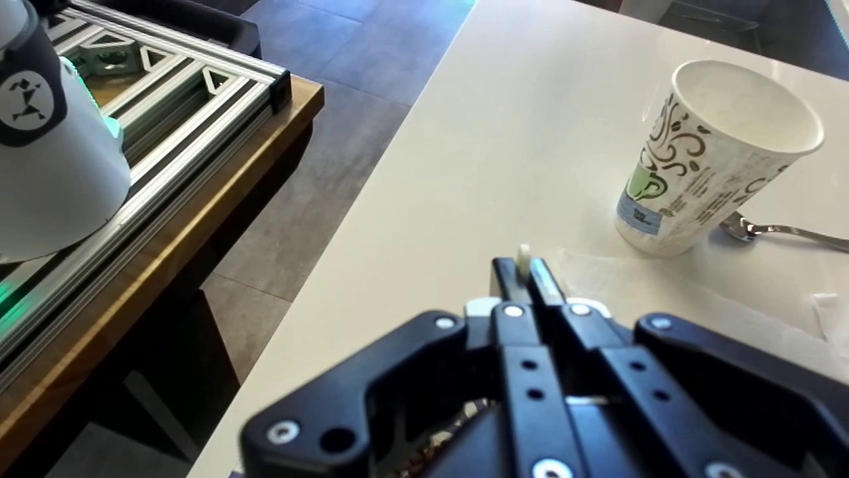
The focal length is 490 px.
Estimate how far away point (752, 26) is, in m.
1.00
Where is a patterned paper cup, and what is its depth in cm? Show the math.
Location: (713, 159)
Endpoints: (664, 104), (742, 204)
Size in pixels = sqrt((742 - 664)^2 + (204 - 104)^2) = 127 px
Physical size: about 7.8 cm
Depth = focal length * physical size / size in pixels = 490 * 7.8 / 127 = 30.1 cm
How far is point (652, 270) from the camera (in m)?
0.34
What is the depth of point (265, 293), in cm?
124.9
